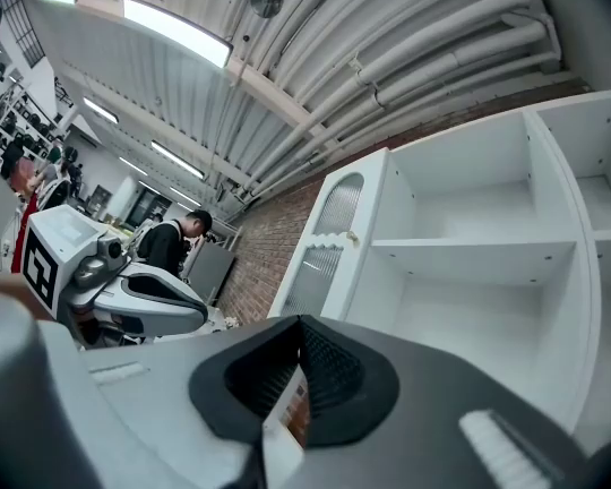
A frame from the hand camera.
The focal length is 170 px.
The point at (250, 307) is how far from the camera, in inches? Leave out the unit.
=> 57.4
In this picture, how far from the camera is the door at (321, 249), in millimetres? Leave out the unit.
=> 512
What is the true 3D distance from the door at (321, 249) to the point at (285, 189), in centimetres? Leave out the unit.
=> 192.4
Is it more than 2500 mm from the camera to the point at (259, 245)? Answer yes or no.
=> no
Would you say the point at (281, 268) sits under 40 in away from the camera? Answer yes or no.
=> no
